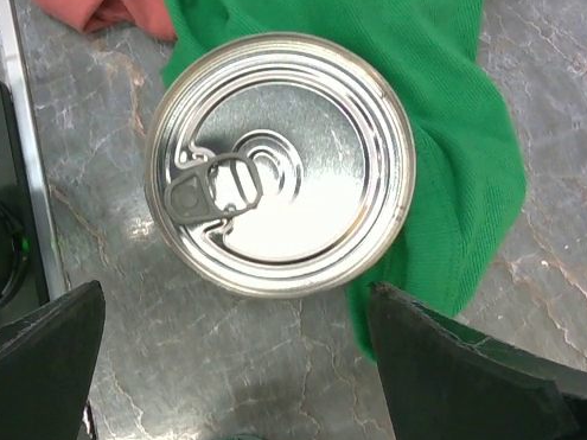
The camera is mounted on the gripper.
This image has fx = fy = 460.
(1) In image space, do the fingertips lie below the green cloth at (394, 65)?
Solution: Yes.
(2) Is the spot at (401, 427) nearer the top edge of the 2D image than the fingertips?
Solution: No.
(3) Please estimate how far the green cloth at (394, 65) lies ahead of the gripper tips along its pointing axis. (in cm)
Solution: Something like 12.2 centimetres.
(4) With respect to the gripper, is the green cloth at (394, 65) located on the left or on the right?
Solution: Easy: right.
